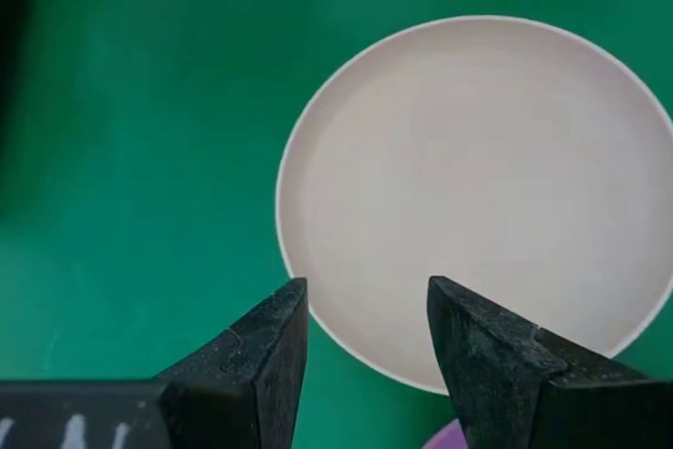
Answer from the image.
Question: Robot: what's my move to the cream plate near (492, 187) in my own frame, on all axes? Spell it out.
Answer: Seventy-seven millimetres right / one millimetre up / one hundred nineteen millimetres forward

